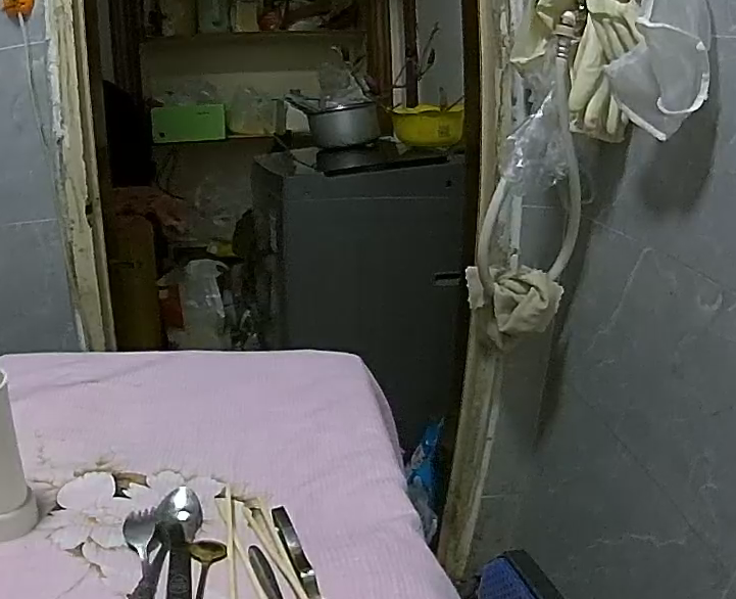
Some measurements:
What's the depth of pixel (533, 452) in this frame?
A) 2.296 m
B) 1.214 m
B)
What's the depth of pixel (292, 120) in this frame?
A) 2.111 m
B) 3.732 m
A)
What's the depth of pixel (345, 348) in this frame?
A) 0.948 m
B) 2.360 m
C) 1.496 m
C)
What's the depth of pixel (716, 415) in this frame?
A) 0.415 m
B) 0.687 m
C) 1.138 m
B)
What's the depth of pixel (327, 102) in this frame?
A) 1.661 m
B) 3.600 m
A)
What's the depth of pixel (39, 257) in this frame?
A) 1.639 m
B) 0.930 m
B)
